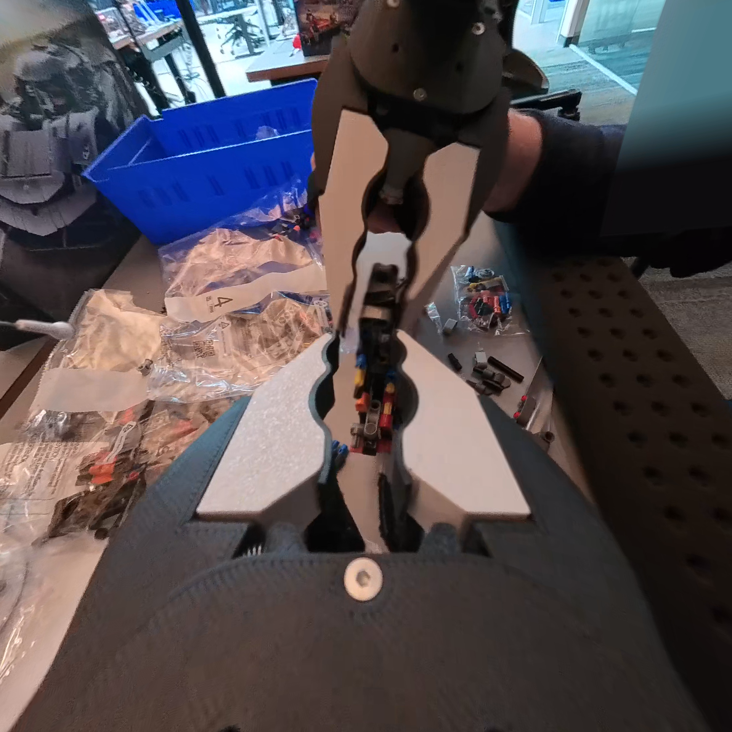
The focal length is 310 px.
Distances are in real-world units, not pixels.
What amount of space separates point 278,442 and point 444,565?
0.05m

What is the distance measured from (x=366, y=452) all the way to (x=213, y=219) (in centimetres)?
41.0

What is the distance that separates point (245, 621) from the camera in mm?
45

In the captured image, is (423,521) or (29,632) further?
(29,632)

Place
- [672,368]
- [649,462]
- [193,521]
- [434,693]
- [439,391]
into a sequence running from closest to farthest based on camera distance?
1. [434,693]
2. [193,521]
3. [439,391]
4. [649,462]
5. [672,368]

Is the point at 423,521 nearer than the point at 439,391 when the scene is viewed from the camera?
Yes

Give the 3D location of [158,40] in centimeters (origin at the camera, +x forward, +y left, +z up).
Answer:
(245.0, 165.6, 259.5)

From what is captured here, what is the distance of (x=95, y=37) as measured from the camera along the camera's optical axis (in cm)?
41.0

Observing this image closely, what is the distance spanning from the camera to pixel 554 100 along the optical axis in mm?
405

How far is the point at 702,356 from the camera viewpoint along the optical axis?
1.00 metres

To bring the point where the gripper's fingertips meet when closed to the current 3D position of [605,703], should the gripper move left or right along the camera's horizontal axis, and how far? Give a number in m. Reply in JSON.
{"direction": "right", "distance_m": 0.029}

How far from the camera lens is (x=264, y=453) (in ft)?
0.25

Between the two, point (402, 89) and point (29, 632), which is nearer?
point (402, 89)

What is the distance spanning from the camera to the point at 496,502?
0.06m

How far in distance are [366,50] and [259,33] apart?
237.46 inches

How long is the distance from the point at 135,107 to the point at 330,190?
0.56 meters

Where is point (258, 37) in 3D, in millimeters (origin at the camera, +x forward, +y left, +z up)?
(4119, 1444, 4400)

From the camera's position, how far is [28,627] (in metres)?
0.19

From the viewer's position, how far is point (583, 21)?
292.1cm

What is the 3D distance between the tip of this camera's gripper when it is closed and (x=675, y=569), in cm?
19.5

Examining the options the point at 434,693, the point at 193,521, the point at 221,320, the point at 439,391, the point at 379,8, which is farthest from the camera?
the point at 221,320

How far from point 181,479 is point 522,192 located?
297mm

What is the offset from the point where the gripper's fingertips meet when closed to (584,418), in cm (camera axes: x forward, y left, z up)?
(5.7, -14.8, -5.1)

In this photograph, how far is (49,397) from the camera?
255 mm

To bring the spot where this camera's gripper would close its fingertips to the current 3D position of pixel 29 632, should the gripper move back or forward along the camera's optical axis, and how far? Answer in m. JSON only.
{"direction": "forward", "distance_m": 0.036}

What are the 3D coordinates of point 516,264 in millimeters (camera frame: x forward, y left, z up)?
(308, -151, 102)

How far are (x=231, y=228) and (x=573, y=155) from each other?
0.35m
